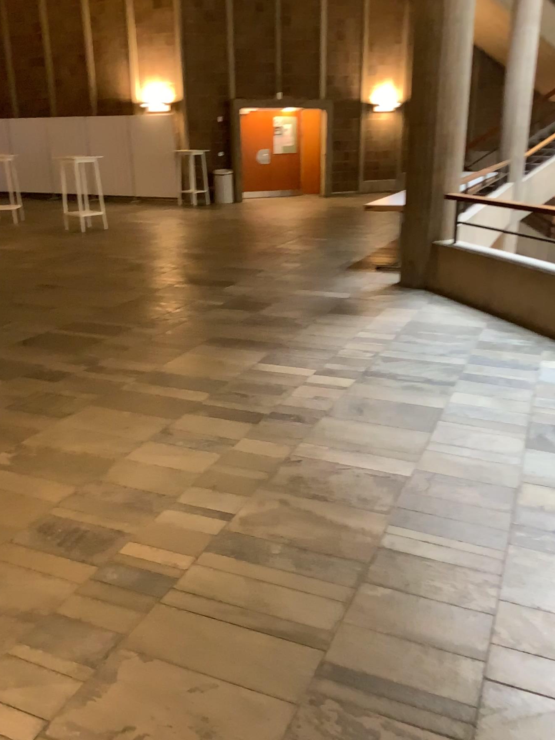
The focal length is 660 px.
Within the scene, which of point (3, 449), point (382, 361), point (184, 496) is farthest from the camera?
point (382, 361)

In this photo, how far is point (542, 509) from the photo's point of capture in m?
2.78

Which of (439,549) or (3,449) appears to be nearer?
(439,549)

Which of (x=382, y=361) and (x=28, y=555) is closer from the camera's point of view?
(x=28, y=555)

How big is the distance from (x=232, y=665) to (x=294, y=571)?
0.50 meters

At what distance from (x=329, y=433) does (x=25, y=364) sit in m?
2.39

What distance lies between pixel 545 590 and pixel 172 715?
1.32 metres

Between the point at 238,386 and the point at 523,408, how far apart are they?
5.52ft

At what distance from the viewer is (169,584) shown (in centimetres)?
233

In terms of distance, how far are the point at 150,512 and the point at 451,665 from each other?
1362mm

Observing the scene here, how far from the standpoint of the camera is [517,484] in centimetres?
297

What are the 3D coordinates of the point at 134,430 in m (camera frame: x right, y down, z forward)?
(-0.76, 0.32, 3.55)

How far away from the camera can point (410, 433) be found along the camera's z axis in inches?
136

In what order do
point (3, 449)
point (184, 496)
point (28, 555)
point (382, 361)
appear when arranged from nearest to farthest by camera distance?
point (28, 555) → point (184, 496) → point (3, 449) → point (382, 361)

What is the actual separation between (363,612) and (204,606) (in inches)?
20.9

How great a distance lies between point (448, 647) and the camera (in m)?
2.02

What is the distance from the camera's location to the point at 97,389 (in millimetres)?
4150

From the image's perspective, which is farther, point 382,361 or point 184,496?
point 382,361

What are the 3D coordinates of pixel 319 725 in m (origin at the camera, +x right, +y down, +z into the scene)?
(0.11, 0.94, 1.75)

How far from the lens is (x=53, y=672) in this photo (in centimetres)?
195

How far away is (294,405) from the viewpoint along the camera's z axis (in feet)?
12.5

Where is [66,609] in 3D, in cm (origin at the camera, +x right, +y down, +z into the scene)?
(-71, 80, 221)

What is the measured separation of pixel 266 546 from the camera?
2535 millimetres
